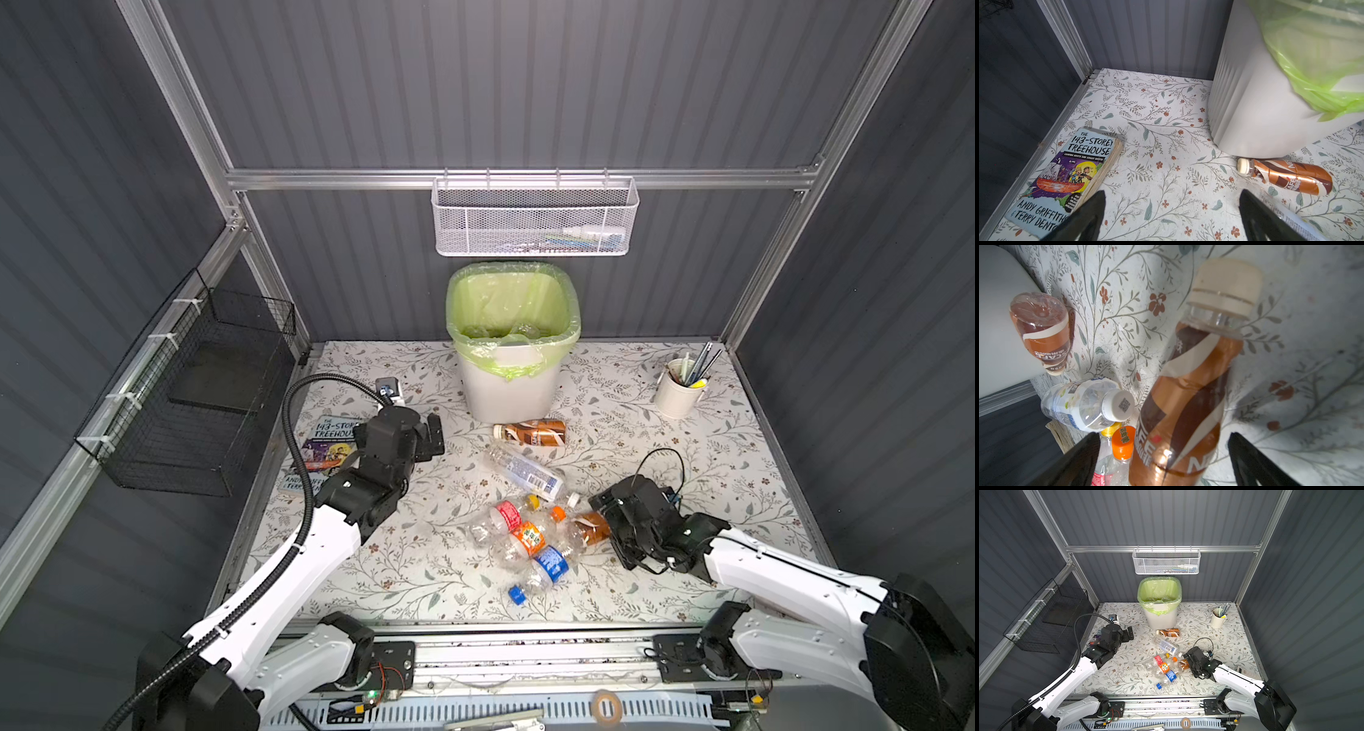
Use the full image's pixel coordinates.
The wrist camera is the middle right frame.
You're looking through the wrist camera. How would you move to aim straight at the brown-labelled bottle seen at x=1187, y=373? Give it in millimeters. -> Move the gripper 13mm right and 50mm up.
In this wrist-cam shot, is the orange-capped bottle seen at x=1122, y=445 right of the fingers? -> no
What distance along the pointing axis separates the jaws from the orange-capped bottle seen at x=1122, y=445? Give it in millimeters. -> Something like 31mm.
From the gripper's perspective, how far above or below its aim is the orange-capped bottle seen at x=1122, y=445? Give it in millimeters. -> You need 52mm down.
